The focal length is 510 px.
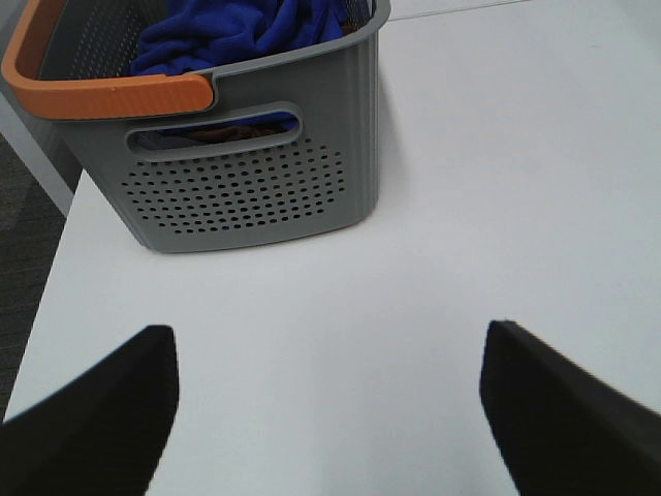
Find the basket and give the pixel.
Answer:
[249, 176]

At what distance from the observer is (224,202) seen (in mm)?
407

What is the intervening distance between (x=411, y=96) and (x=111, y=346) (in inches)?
15.71

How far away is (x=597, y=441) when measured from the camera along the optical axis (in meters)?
0.076

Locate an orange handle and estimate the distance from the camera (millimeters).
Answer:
(103, 95), 313 millimeters

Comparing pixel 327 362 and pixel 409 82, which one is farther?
pixel 409 82

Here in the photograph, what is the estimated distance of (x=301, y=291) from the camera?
1.403 ft

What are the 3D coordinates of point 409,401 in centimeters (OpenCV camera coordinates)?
(5.7, 12.4, 36.0)

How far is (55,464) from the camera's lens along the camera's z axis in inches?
2.69

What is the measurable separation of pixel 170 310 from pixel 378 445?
202 mm

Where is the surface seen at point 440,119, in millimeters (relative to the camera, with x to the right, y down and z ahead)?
(120, -114, 549)

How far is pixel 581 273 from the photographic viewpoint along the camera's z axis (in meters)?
0.411

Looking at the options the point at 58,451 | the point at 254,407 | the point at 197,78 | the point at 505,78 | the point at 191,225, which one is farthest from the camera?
the point at 505,78

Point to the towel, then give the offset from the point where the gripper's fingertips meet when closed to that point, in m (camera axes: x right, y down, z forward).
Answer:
[238, 29], offset (-0.091, -0.229, 0.395)

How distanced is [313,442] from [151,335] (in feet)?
0.895

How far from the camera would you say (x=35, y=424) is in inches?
3.02

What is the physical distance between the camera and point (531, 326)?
0.387 metres

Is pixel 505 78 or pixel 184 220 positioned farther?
pixel 505 78

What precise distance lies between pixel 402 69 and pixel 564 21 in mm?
218

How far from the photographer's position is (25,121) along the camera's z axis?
54.0 centimetres
